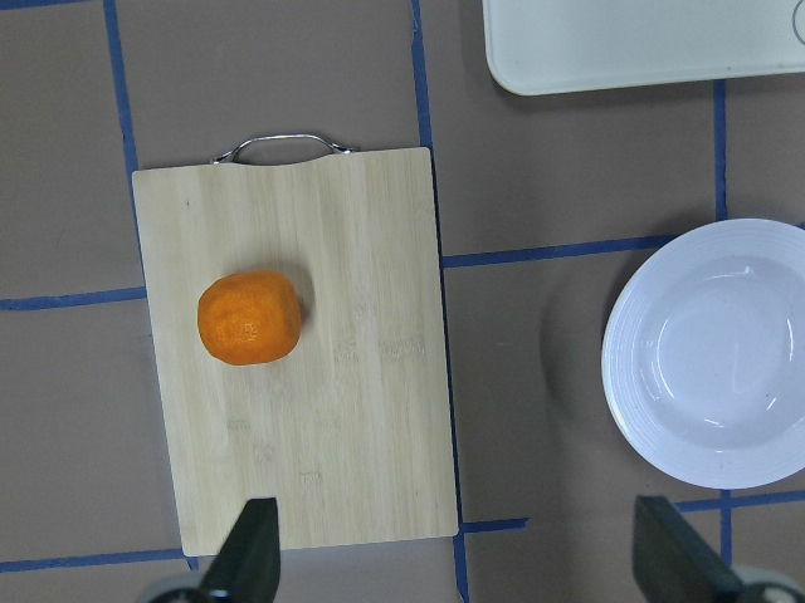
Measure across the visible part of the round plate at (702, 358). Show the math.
True size ≈ 21.7 cm
Opposite edges: (703, 226), (703, 485)
Size in pixels = 485 - 226 = 259 px
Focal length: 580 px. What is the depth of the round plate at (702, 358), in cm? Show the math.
Distance from the camera = focal length × true size / size in pixels = 580 × 21.7 / 259 = 48.6 cm
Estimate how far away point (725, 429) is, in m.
0.500
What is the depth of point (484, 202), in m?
0.486
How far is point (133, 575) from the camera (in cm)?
52.7
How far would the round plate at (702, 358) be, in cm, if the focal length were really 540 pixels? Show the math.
Distance from the camera = focal length × true size / size in pixels = 540 × 21.7 / 259 = 45.2 cm
